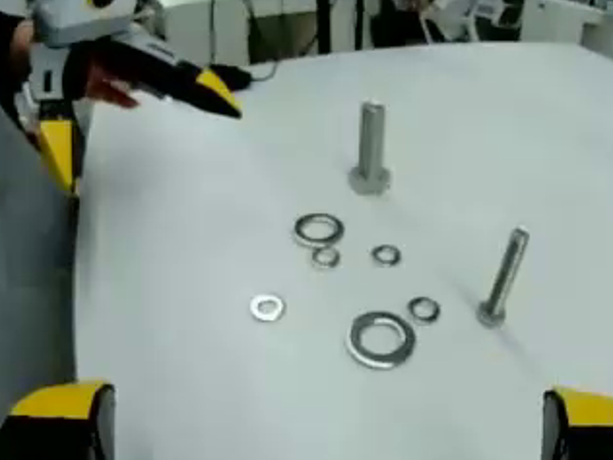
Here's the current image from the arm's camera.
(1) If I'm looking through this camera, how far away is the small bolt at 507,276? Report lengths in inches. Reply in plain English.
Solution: In camera coordinates, the small bolt at 507,276 has a depth of 7.4 in.
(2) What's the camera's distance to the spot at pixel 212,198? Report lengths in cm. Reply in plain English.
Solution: Looking through the camera, the spot at pixel 212,198 is about 31.6 cm away.
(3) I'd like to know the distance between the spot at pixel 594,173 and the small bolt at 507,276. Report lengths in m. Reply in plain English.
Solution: The distance from the spot at pixel 594,173 to the small bolt at 507,276 is 0.248 m.
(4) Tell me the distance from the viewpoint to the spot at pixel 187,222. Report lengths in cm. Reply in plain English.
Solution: In camera coordinates, the spot at pixel 187,222 has a depth of 29.4 cm.
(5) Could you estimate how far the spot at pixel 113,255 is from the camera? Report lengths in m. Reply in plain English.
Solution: From where the picture was taken, the spot at pixel 113,255 is about 0.266 m away.
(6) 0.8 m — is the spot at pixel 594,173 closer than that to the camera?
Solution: yep
